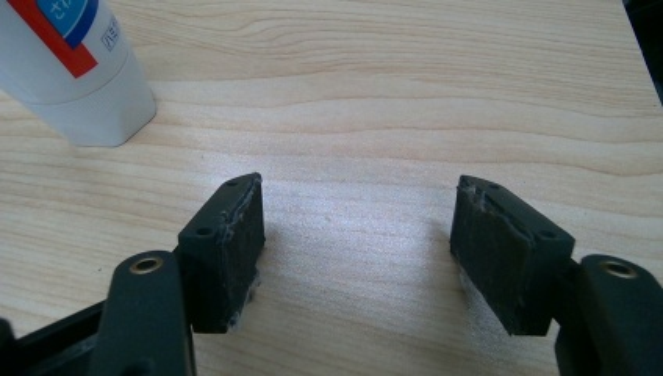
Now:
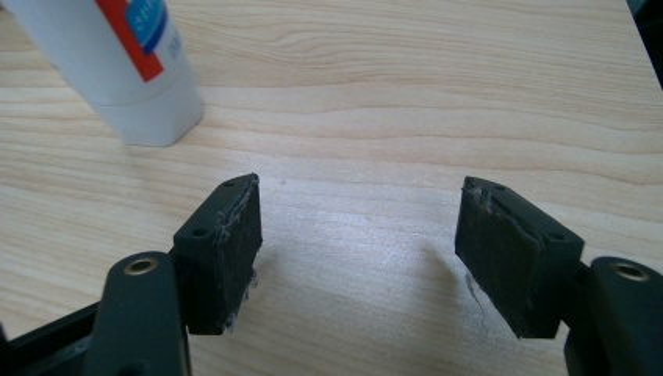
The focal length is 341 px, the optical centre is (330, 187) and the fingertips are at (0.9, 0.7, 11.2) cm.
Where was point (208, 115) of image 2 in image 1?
[162, 111]
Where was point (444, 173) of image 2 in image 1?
[413, 168]
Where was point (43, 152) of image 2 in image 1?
out of view
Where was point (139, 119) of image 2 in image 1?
[78, 118]
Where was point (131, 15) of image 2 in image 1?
[47, 2]
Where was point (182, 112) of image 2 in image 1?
[129, 109]
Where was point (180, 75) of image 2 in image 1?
[121, 70]
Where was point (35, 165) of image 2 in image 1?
out of view
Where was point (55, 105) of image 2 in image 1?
out of view
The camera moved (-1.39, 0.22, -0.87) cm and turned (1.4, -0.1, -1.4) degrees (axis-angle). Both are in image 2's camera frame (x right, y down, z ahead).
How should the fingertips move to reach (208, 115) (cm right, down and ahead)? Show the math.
Match in image 1: (162, 111)
Lens distortion: small
With the camera's turn undone = (162, 111) rotated by (-1.4, 0.1, 1.4) degrees = (165, 116)
Disparity in x = 165 − 208 = -43 px
Pixels from centre = 165 − 330 = -165 px
Depth = (focal length × move right − pixels from centre × move ahead) ÷ disparity = (341 × (-1.39) − (-165) × (-0.87)) ÷ (-43) = (-473.99 − 143.55) ÷ (-43) = -617.54 ÷ (-43) = 14.4 cm
Right of the camera = (x − centre x) × depth ÷ focal length = (208 − 330) × 14.4 ÷ 341 = -5.2 cm
Down from the camera = (y − centre y) × depth ÷ focal length = (115 − 187) × 14.4 ÷ 341 = -3.0 cm
From the fingertips = (right, down, depth) − fingertips = (-5.2, -3.0, 14.4) − (0.9, 0.7, 11.2) = (-6.1, -3.7, 3.2) cm
Would the fingertips close on that exact spot? no
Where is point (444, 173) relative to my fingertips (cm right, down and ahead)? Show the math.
Match in image 1: (413, 168)
Lens distortion: small
With the camera's turn undone = (413, 168) rotated by (-1.4, 0.1, 1.4) degrees = (414, 178)
Disparity in x = 414 − 444 = -30 px
Pixels from centre = 414 − 330 = 84 px
Depth = (focal length × move right − pixels from centre × move ahead) ÷ disparity = (341 × (-1.39) − 84 × (-0.87)) ÷ (-30) = (-473.99 − (-73.08)) ÷ (-30) = -400.91 ÷ (-30) = 13.4 cm
Right of the camera = (x − centre x) × depth ÷ focal length = (444 − 330) × 13.4 ÷ 341 = 4.5 cm
Down from the camera = (y − centre y) × depth ÷ focal length = (173 − 187) × 13.4 ÷ 341 = -0.6 cm
From the fingertips = (right, down, depth) − fingertips = (4.5, -0.6, 13.4) − (0.9, 0.7, 11.2) = (3.6, -1.3, 2.2) cm
Would the fingertips close on that exact spot? no
